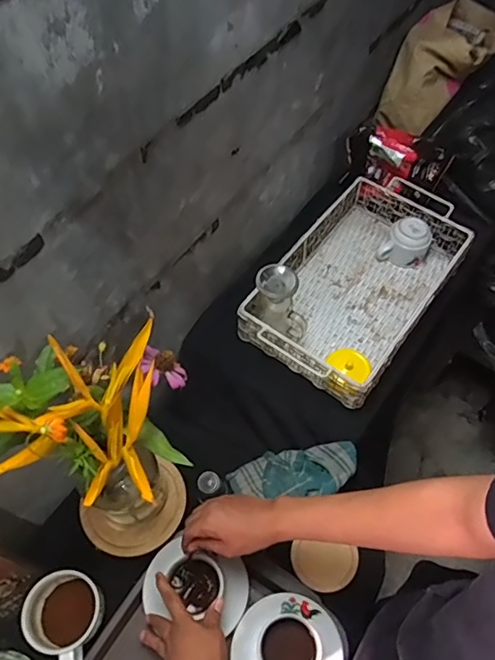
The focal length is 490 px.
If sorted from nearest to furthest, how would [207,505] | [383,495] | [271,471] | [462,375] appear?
[383,495]
[207,505]
[271,471]
[462,375]

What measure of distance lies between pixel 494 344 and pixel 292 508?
30.70 inches

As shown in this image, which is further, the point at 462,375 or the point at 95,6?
the point at 462,375

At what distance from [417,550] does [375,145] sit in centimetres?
70.8

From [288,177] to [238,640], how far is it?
0.741m

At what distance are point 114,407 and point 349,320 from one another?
482 mm

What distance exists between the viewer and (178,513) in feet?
2.329

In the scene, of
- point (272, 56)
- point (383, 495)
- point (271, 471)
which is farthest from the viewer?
point (271, 471)

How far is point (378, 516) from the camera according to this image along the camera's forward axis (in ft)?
1.604

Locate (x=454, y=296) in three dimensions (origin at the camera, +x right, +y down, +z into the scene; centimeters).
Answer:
(46.6, -7.3, 107.7)

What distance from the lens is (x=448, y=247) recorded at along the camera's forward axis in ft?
2.987

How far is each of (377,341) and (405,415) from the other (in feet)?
2.243

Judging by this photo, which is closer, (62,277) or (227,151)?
(62,277)

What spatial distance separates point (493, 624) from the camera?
0.298m

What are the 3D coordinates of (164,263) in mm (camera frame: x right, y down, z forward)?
(-115, -91, 696)

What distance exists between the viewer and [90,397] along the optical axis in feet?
1.579

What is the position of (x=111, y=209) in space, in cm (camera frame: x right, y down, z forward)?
(-14.8, -13.0, 55.1)

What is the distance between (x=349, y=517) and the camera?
513 mm

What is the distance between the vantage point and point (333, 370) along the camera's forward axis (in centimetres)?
74.0

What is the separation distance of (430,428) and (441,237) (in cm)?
72.7

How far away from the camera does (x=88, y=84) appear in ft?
1.471

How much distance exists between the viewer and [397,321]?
2.834 feet

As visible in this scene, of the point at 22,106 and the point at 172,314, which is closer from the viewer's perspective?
the point at 22,106
